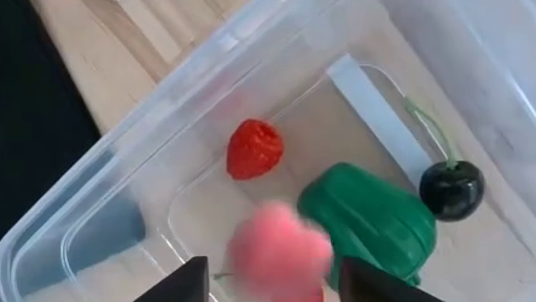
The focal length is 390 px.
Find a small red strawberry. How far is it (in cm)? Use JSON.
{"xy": [254, 151], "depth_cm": 16.4}
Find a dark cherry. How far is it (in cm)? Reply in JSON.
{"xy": [453, 186], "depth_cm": 15.6}
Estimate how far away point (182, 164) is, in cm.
19.5
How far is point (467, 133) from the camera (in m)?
0.168
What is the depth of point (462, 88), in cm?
16.4
